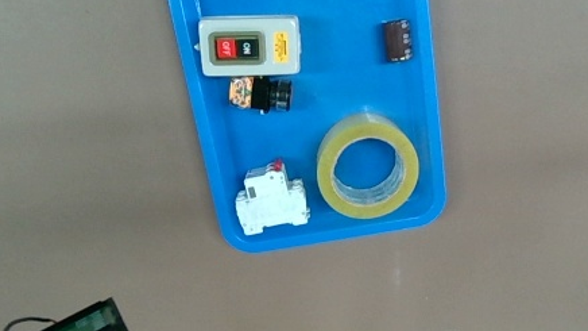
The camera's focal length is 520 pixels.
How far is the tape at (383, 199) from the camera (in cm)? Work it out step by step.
True size ≈ 11.6 cm
Edge pixels: (368, 114), (368, 218)
Size in pixels = 218 - 114 = 104 px
Depth = focal length × true size / size in pixels = 520 × 11.6 / 104 = 58.0 cm
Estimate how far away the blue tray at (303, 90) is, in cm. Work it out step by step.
True size ≈ 26.0 cm
Edge pixels: (193, 108), (433, 69)
Size in pixels = √((433 - 193)² + (108 - 69)²) = 243 px
Depth = focal length × true size / size in pixels = 520 × 26.0 / 243 = 55.6 cm
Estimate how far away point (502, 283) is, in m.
0.68
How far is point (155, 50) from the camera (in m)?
0.57
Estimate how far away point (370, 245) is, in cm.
65.3
